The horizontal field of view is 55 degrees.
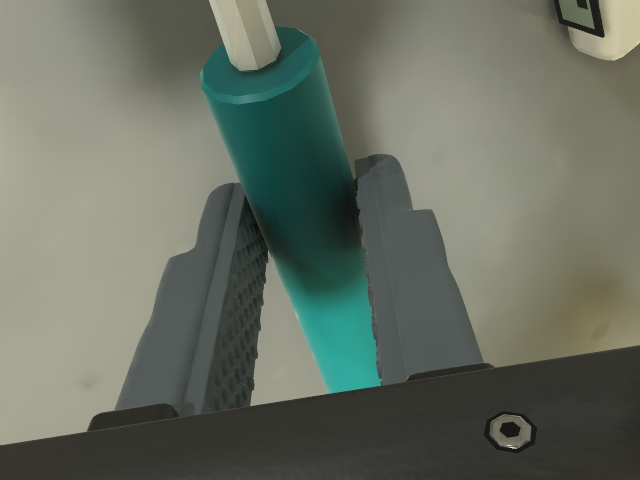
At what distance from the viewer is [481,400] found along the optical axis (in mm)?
62

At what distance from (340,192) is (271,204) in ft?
0.051

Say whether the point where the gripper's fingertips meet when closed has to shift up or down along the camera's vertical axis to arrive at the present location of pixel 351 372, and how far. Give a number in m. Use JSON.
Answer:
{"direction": "down", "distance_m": 0.049}

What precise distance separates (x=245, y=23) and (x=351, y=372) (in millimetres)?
113

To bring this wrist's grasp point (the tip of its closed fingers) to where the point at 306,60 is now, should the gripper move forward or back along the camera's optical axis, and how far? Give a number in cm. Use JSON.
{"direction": "back", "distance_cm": 4.0}

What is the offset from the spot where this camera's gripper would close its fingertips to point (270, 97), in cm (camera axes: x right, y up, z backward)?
(-0.6, 1.7, 4.3)

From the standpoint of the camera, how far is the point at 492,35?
0.768 feet

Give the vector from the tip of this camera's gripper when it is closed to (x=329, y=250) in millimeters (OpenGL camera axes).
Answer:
(5, -11, 10)

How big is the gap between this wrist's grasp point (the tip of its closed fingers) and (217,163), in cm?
7.1

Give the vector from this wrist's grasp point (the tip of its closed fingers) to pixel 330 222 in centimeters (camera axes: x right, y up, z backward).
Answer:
(0.5, -0.5, 1.6)

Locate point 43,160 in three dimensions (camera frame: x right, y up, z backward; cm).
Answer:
(-8.4, 2.4, -18.6)

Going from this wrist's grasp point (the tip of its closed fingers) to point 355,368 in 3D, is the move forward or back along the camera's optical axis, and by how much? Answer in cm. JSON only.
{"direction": "forward", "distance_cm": 3.0}

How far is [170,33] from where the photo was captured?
183 mm

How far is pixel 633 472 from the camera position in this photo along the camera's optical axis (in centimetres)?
5.2

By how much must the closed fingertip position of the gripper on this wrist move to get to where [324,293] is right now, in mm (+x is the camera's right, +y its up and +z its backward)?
(4, -22, -1)

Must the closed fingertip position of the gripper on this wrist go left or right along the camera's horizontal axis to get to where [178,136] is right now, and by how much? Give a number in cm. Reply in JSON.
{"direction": "left", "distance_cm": 4.4}

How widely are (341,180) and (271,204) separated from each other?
0.016m

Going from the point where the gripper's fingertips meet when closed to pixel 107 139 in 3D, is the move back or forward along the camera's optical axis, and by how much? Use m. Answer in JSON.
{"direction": "forward", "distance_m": 0.039}

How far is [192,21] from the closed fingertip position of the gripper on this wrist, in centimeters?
7.4

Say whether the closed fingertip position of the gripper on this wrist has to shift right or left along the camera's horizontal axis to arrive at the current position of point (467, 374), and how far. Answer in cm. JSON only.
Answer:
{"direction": "right", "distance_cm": 1.8}
